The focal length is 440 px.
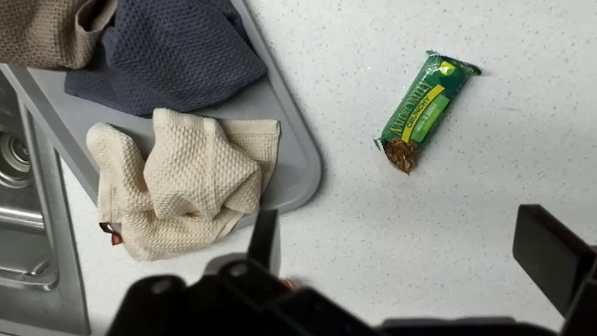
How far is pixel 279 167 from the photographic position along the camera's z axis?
514 millimetres

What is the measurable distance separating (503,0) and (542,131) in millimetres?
135

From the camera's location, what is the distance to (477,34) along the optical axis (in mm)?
416

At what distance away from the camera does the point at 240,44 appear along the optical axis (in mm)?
428

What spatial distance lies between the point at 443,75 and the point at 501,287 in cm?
26.8

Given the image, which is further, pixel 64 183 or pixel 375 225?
pixel 64 183

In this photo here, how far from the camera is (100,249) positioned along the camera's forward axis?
63.1 centimetres

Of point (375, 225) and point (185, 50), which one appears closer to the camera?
point (185, 50)

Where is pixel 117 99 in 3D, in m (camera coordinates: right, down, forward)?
(-0.212, -0.080, 0.525)

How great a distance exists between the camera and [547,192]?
0.46 m

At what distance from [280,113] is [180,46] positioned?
4.90 inches

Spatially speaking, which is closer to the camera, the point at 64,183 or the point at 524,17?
the point at 524,17

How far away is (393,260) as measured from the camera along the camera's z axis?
52.9cm

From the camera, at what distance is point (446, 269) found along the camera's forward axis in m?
0.52

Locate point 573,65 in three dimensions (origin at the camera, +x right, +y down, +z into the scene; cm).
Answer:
(26.1, -9.7, 40.6)

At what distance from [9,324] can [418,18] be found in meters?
0.79

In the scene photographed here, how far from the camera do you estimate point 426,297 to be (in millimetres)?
536

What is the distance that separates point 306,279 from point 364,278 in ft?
0.25

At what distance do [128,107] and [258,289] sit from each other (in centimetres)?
43.6

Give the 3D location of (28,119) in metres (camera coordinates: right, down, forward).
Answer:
(-0.345, -0.062, 0.577)

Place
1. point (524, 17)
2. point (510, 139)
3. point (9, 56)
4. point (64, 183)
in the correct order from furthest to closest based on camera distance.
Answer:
point (64, 183) > point (9, 56) > point (510, 139) > point (524, 17)

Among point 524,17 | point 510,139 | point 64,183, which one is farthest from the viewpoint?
point 64,183

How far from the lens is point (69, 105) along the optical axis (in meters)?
0.55
